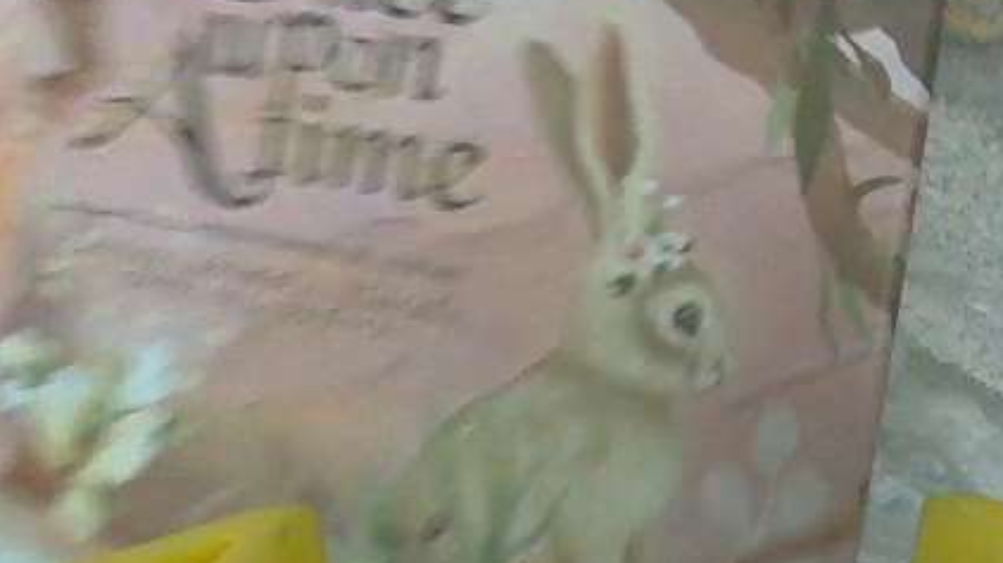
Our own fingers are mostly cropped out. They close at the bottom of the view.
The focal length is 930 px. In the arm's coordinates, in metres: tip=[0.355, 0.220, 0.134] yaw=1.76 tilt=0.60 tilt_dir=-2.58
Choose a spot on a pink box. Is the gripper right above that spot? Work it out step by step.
Pink box: at (559, 53)
Where the gripper would land: (682, 477)
Gap right in the picture ≈ -0.016 m
Gap up in the picture ≈ 0.061 m
Picture right, in the arm's axes = (cos(yaw), sin(yaw)) = (cos(1.76), sin(1.76)) = (-0.188, 0.982)
Picture up, in the arm's axes = (-sin(yaw), cos(yaw)) = (-0.982, -0.188)
Move = gap right · picture right + gap up · picture up = -0.016 · (-0.188, 0.982) + 0.061 · (-0.982, -0.188) = (-0.057, -0.027) m
Goal = tip + move = (0.355, 0.220) + (-0.057, -0.027) = (0.298, 0.193) m
Distance to move = √((-0.057)² + (-0.027)²) = 0.063 m
Lined up (within 0.02 m)? 0.063 ≥ 0.02, so no
